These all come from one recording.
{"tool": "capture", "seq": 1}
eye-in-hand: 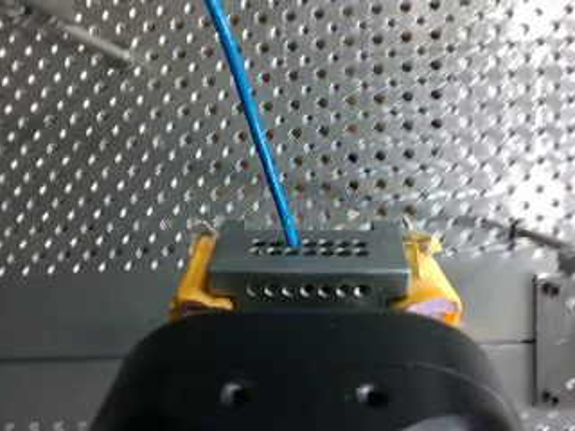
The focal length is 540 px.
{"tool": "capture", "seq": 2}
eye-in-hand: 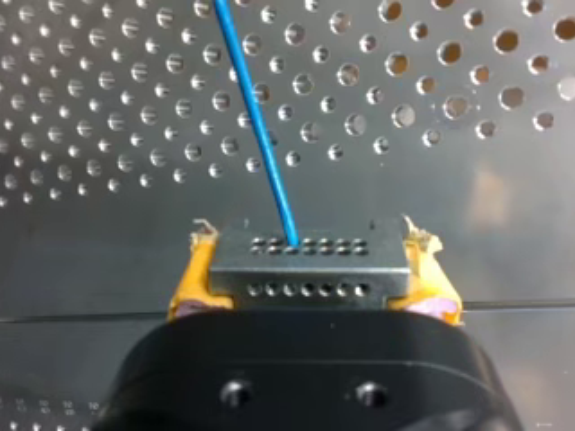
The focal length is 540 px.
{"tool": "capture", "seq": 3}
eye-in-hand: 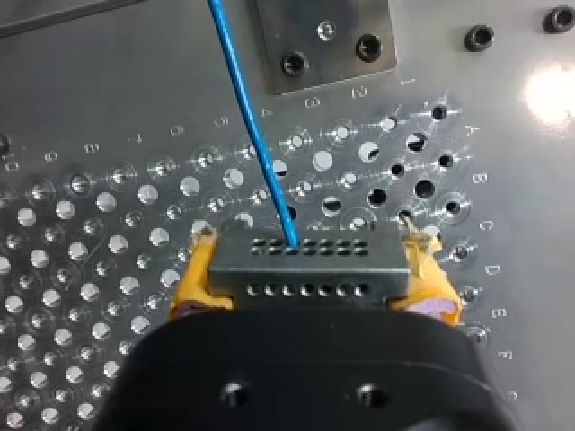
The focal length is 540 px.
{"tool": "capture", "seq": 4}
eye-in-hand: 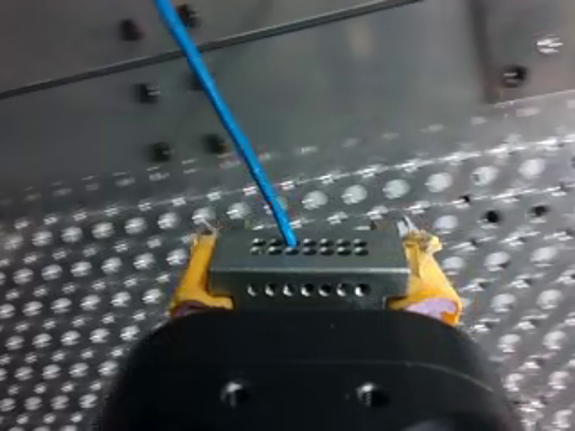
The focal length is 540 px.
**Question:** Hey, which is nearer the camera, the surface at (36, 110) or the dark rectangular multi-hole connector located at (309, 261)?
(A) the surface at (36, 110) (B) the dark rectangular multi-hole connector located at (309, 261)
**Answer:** B

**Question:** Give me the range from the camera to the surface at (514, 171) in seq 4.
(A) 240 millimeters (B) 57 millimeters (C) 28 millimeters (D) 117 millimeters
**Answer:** A

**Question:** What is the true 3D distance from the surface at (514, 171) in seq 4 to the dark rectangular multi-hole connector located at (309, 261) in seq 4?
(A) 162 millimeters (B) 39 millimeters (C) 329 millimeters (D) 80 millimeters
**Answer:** A

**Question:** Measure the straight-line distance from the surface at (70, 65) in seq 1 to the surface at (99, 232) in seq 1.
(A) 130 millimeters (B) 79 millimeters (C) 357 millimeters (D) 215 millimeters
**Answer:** A

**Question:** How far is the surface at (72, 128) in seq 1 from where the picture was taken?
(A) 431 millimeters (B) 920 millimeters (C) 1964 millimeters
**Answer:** A

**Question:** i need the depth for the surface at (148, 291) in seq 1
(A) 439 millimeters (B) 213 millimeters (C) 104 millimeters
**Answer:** A

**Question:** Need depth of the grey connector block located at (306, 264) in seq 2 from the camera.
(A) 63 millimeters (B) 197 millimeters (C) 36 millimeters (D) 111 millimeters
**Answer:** D

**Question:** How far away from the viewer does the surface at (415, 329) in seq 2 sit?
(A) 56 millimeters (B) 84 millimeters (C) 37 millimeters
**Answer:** B

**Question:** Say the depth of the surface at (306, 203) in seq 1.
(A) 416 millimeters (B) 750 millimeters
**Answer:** A

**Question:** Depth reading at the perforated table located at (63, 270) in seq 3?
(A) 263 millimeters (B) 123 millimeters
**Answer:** A

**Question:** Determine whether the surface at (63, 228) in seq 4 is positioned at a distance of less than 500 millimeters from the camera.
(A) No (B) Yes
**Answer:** B

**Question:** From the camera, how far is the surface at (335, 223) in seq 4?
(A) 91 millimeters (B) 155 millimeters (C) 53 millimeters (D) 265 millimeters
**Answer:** D

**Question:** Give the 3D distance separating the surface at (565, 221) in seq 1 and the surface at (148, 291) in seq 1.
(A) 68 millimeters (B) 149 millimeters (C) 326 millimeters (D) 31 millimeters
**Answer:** C

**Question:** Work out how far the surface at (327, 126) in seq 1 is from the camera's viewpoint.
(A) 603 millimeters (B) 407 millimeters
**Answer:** B

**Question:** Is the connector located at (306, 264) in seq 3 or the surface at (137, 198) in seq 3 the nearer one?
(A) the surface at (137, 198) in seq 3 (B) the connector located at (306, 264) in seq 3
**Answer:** B

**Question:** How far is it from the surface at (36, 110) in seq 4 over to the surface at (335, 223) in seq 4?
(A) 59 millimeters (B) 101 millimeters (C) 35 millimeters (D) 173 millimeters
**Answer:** D

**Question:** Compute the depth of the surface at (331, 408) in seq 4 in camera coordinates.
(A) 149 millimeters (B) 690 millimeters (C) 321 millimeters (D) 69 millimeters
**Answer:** D

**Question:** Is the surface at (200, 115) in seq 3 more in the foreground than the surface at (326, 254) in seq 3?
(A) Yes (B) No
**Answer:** B

